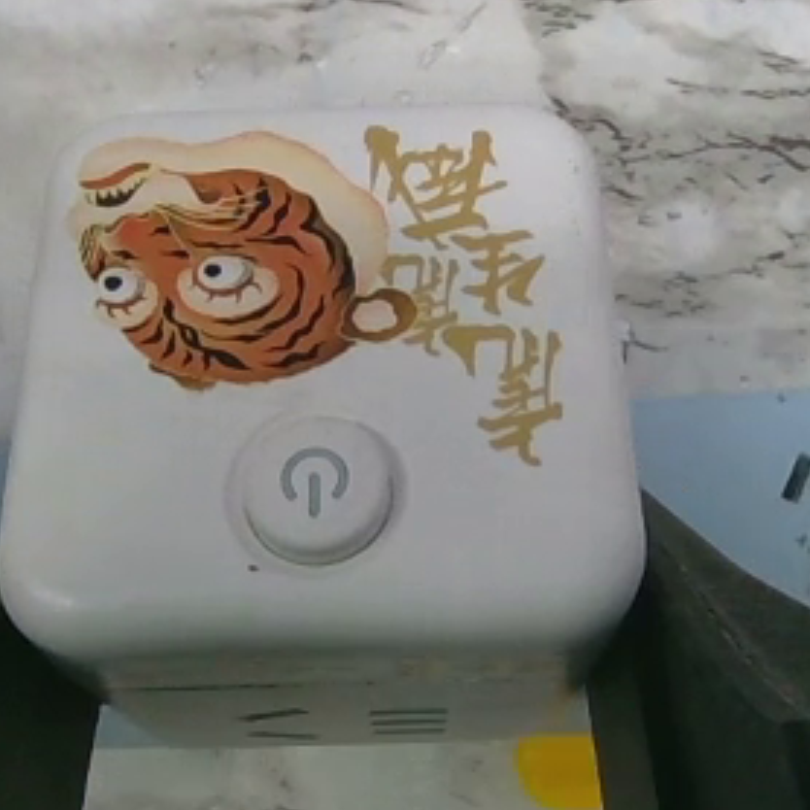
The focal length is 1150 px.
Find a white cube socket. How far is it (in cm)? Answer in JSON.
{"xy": [327, 505], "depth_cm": 9.6}
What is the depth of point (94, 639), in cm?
9.5
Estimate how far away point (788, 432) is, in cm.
15.6
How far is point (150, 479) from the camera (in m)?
0.098
